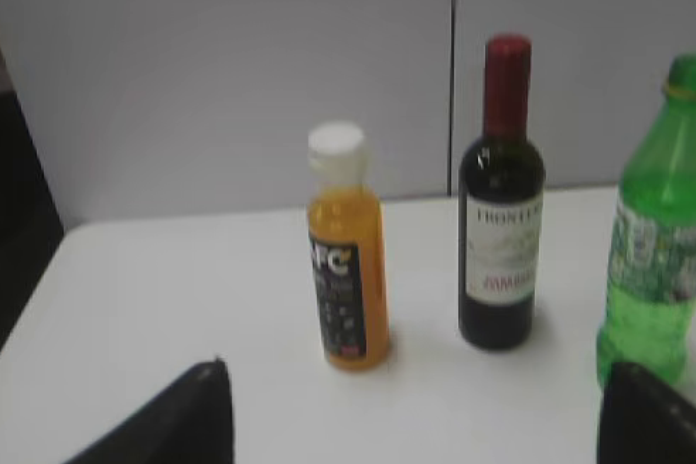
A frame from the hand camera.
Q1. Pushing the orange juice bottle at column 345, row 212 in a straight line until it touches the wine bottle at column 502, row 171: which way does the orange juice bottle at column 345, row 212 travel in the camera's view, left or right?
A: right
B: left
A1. A

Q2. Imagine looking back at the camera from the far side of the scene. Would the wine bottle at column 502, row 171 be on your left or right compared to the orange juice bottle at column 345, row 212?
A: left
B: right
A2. A

